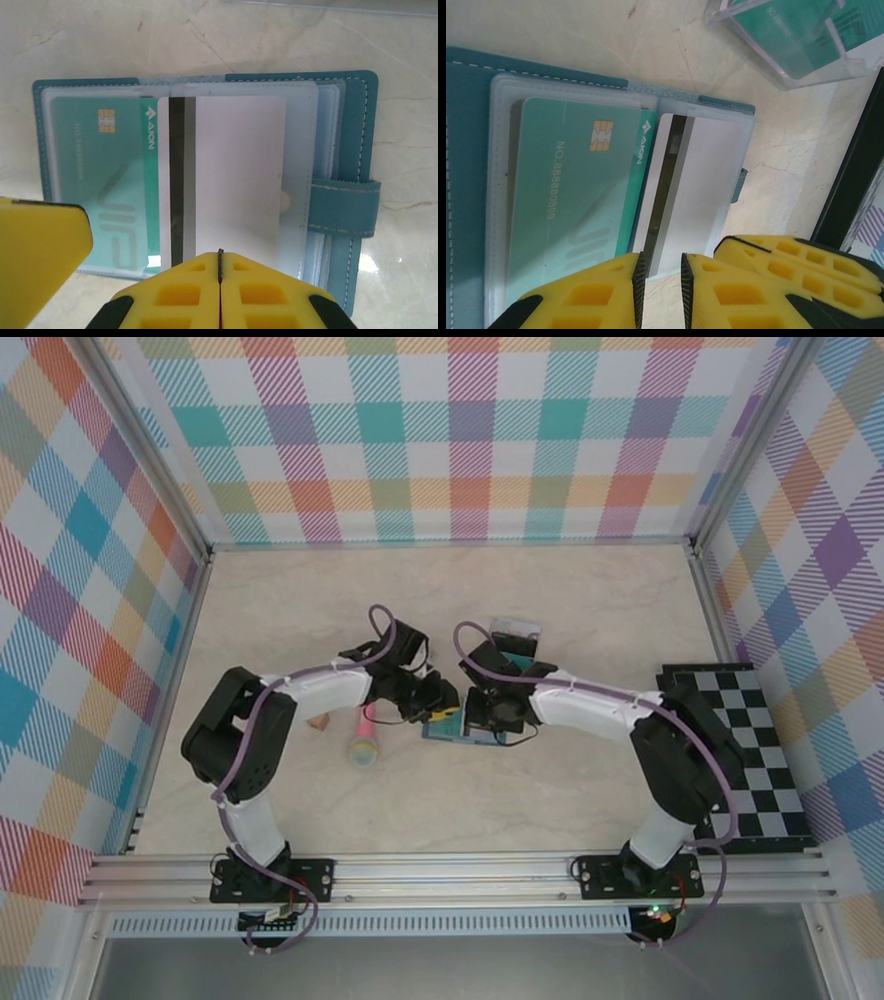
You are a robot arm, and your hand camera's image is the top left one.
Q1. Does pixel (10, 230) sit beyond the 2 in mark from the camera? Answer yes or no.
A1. Yes

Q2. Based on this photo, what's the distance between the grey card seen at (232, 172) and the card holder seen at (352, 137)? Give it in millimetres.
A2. 48 mm

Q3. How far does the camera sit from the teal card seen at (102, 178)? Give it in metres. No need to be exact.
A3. 0.13 m

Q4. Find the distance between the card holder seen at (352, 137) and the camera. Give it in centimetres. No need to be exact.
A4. 10 cm

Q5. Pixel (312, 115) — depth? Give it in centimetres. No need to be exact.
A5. 10 cm

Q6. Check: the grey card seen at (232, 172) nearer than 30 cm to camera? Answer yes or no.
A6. Yes

